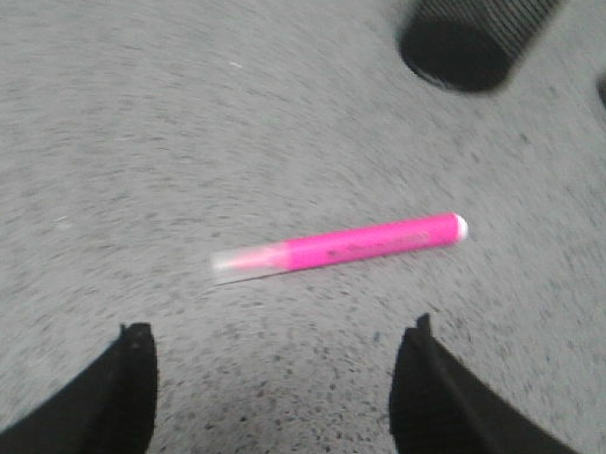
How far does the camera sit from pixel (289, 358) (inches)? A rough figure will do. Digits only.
10
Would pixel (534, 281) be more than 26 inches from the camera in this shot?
No
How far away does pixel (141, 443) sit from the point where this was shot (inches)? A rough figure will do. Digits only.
4
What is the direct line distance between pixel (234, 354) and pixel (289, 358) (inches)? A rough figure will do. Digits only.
1
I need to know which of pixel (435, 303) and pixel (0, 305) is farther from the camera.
pixel (435, 303)
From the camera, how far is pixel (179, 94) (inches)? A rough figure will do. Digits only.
13
